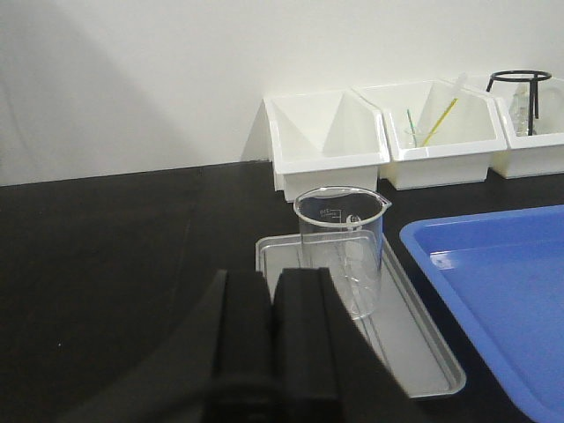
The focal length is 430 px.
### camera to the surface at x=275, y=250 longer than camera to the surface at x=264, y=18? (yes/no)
no

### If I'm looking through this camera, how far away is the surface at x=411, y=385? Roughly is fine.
31 cm

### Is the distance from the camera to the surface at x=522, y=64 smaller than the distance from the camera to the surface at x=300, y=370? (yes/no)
no

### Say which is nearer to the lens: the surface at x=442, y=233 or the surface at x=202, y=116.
the surface at x=442, y=233

